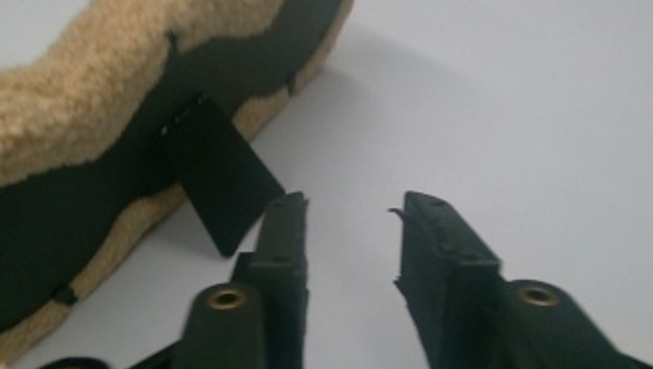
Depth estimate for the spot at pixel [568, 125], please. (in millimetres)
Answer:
277
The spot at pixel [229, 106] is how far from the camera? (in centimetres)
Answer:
22.6
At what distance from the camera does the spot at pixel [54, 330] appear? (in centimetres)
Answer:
19.7
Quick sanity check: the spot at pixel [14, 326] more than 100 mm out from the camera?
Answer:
Yes.
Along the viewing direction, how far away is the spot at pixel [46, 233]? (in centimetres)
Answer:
16.5
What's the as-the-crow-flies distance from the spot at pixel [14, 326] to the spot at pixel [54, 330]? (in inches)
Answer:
0.9
